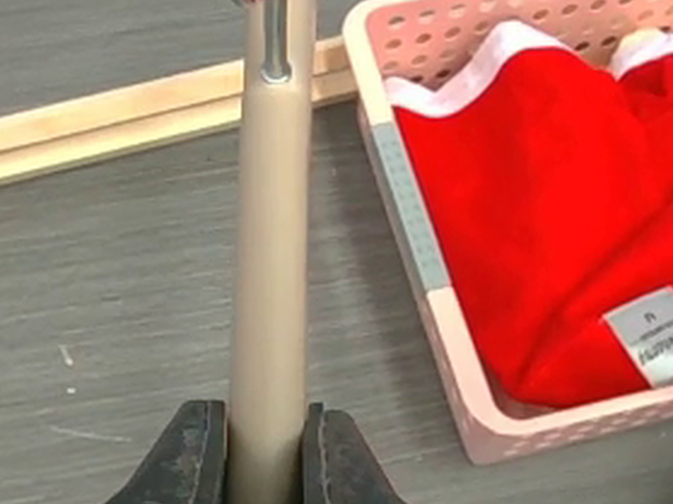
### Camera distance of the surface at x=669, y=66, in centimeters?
48.5 centimeters.

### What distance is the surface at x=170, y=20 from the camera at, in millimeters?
That's 571 millimeters.

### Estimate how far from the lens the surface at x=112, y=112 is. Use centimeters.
Estimated at 50.2 centimeters.

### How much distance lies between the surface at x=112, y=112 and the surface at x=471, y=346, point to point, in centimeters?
They're about 21.3 centimeters apart.

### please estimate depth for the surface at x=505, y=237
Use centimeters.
Roughly 44.6 centimeters from the viewpoint.

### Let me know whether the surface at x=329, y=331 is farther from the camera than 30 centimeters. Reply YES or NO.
YES

